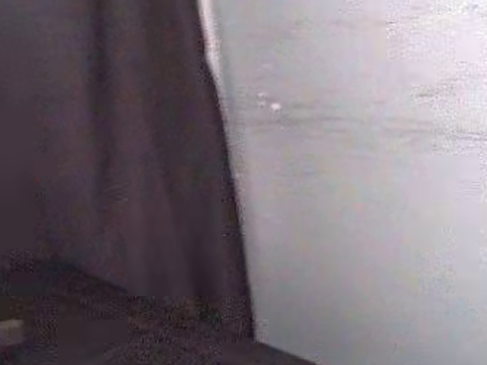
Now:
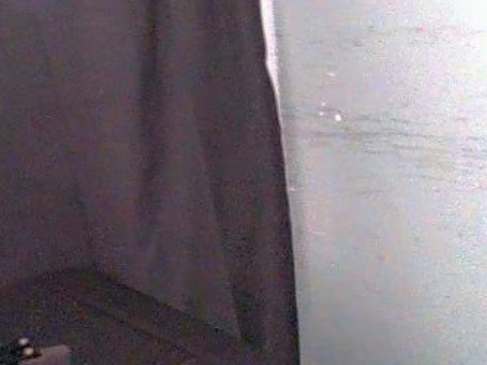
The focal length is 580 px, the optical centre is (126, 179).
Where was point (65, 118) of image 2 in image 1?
[20, 116]
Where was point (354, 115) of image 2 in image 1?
[288, 103]
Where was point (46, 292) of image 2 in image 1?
[9, 282]
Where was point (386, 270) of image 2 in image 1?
[325, 245]
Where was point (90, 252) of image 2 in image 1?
[50, 244]
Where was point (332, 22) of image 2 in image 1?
[264, 17]
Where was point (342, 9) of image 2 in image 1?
[273, 5]
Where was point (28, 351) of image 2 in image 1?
out of view
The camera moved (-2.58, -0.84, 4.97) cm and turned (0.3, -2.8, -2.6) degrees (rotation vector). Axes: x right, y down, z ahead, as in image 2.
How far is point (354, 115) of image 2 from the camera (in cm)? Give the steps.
In image 1: (288, 103)
Lens distortion: small
With the camera's turn undone = (288, 103) rotated by (-0.3, 2.8, 2.6) degrees = (322, 113)
Disparity in x = 322 - 354 = -32 px
Pixels from centre = 322 - 126 = 196 px
Depth = (focal length × move right - pixels from centre × move ahead) / disparity = (580 × (-2.58) - 196 × 4.97) / (-32) = (-1496.4 - 974.12) / (-32) = -2470.52 / (-32) = 77.2 cm
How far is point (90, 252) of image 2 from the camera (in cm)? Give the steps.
In image 1: (50, 244)
Lens distortion: small
With the camera's turn undone = (50, 244) rotated by (-0.3, 2.8, 2.6) degrees = (76, 244)
Disparity in x = 76 - 90 = -14 px
Pixels from centre = 76 - 126 = -50 px
Depth = (focal length × move right - pixels from centre × move ahead) / disparity = (580 × (-2.58) - (-50) × 4.97) / (-14) = (-1496.4 - (-248.5)) / (-14) = -1247.9 / (-14) = 89.1 cm
